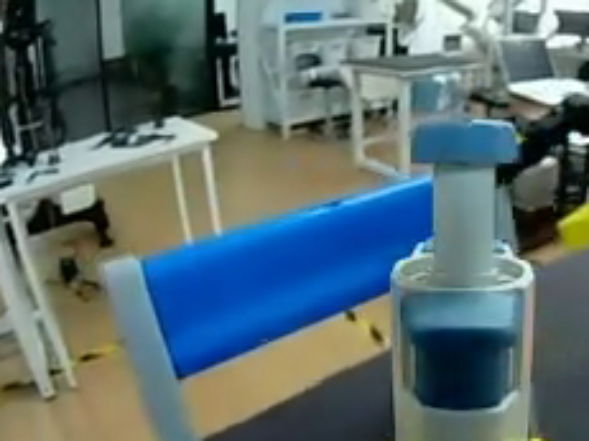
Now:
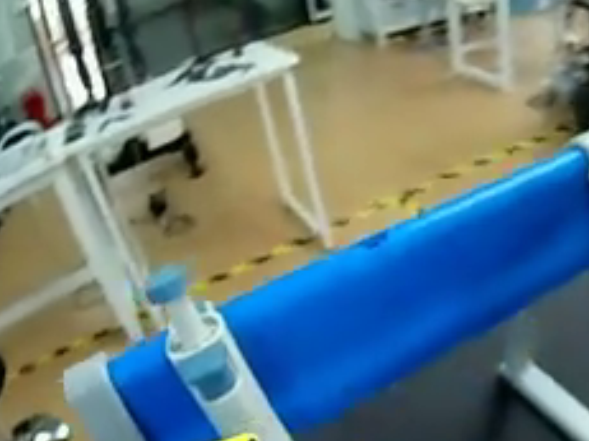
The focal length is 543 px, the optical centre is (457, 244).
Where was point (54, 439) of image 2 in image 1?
out of view
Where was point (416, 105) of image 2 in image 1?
[317, 194]
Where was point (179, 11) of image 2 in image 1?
[96, 84]
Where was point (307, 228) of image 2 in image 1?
hidden
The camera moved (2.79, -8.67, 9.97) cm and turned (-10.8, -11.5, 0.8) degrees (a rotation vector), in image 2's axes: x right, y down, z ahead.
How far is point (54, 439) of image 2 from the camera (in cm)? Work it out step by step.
Same point in image 1: out of view, so can't triangulate
Depth by eye ~ 130.6 cm
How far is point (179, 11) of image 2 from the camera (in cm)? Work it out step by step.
Same point in image 1: (96, 84)
Lens distortion: too large to triangulate
Depth by eye ~ 458.1 cm
